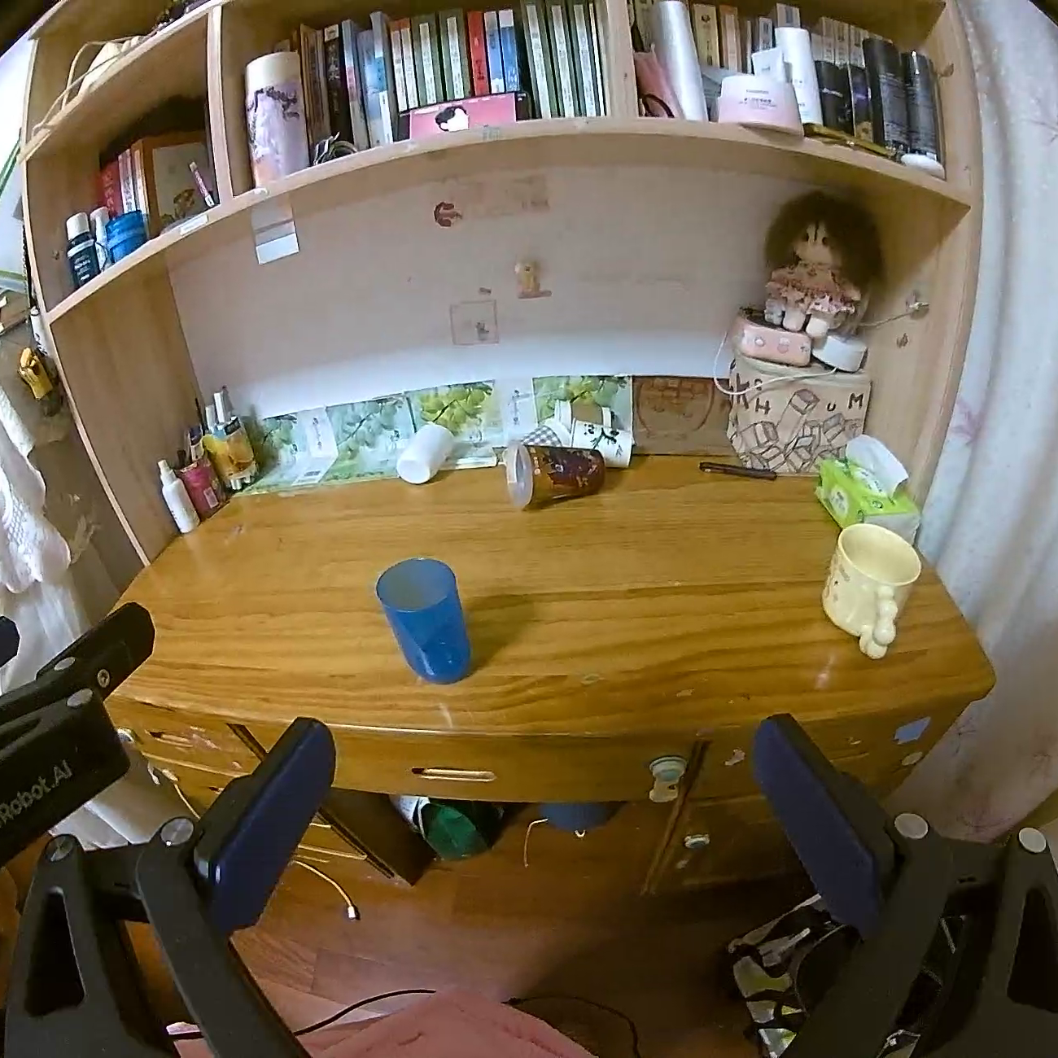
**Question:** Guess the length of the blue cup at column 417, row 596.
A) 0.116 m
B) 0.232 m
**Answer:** A

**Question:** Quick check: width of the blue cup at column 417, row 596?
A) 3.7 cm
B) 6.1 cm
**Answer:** B

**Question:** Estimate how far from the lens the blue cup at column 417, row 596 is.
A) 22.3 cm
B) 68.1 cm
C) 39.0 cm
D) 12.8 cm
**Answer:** C

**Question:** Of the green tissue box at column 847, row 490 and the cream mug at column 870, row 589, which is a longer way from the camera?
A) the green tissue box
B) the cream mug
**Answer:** A

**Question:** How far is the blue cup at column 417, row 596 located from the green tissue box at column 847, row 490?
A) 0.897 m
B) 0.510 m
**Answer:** B

